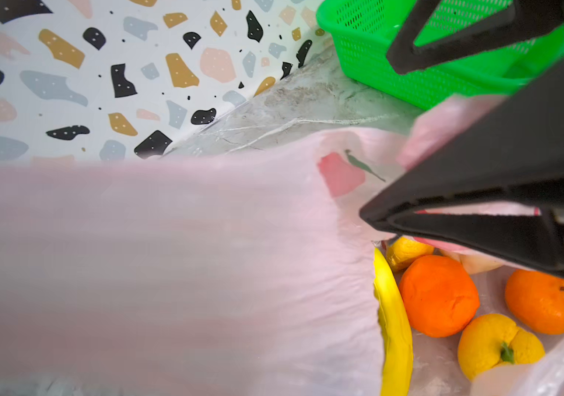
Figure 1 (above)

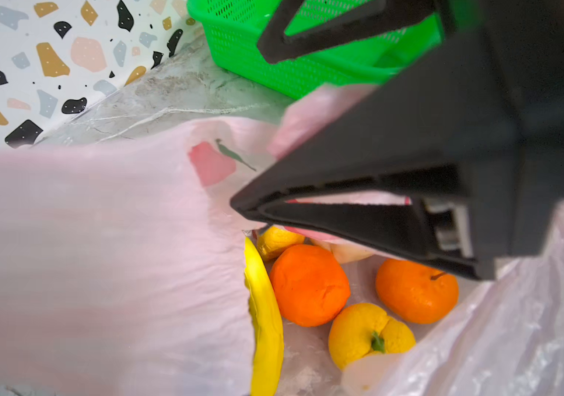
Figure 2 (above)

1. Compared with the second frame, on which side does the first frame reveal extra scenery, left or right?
left
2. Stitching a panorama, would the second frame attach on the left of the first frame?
no
